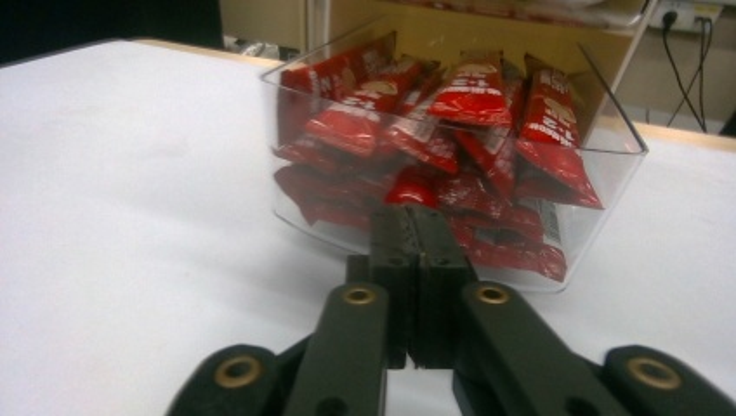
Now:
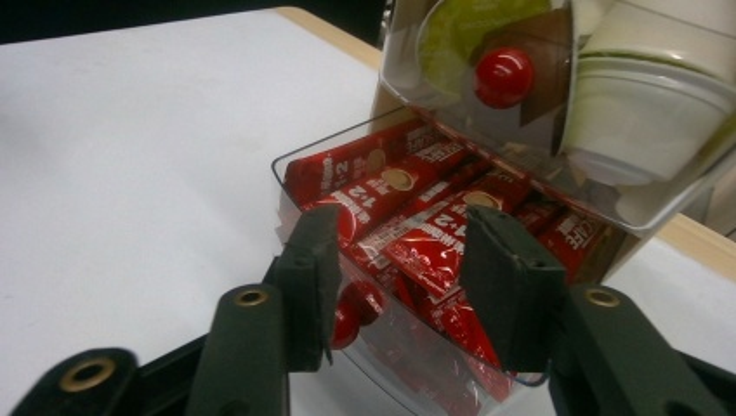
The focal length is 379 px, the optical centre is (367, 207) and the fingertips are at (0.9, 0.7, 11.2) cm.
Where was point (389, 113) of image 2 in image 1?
[349, 33]
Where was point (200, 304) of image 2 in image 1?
[207, 310]
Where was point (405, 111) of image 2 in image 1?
[363, 32]
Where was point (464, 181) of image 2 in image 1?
[435, 81]
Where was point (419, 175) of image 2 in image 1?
[396, 82]
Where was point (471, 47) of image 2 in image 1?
out of view
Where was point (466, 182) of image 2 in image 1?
[435, 84]
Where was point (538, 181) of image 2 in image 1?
[522, 13]
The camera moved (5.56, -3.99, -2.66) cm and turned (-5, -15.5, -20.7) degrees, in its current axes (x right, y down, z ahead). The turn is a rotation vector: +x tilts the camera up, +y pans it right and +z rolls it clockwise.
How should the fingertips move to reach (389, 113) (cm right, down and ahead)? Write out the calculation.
Same point in image 1: (349, 33)
Lens distortion: small
Without the rotation = (349, 33) rotated by (5, 15.5, 20.7) degrees = (529, 7)
Parallax in x = 529 - 389 = 140 px
Pixels from centre = 529 - 367 = 162 px
Depth = (focal length * move right - pixels from centre * move ahead) / parallax = (379 * 5.56 - 162 * (-2.66)) / 140 = (2107.24 - (-430.92)) / 140 = 2538.16 / 140 = 18.1 cm
Right of the camera = (x - centre x) * depth / focal length = (389 - 367) * 18.1 / 379 = 1.1 cm
Down from the camera = (y - centre y) * depth / focal length = (113 - 207) * 18.1 / 379 = -4.5 cm
Offset = (right, down, depth) - fingertips = (1.1, -4.5, 18.1) - (0.9, 0.7, 11.2) = (0.2, -5.2, 6.9) cm
Between the fingers? no
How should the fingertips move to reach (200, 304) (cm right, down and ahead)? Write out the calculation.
Same point in image 1: (207, 310)
Lens distortion: small
Without the rotation = (207, 310) rotated by (5, 15.5, 20.7) degrees = (300, 229)
Parallax in x = 300 - 200 = 100 px
Pixels from centre = 300 - 367 = -67 px
Depth = (focal length * move right - pixels from centre * move ahead) / parallax = (379 * 5.56 - (-67) * (-2.66)) / 100 = (2107.24 - 178.22) / 100 = 1929.02 / 100 = 19.3 cm
Right of the camera = (x - centre x) * depth / focal length = (200 - 367) * 19.3 / 379 = -8.5 cm
Down from the camera = (y - centre y) * depth / focal length = (304 - 207) * 19.3 / 379 = 4.9 cm
Offset = (right, down, depth) - fingertips = (-8.5, 4.9, 19.3) - (0.9, 0.7, 11.2) = (-9.4, 4.2, 8.1) cm
Between the fingers? no
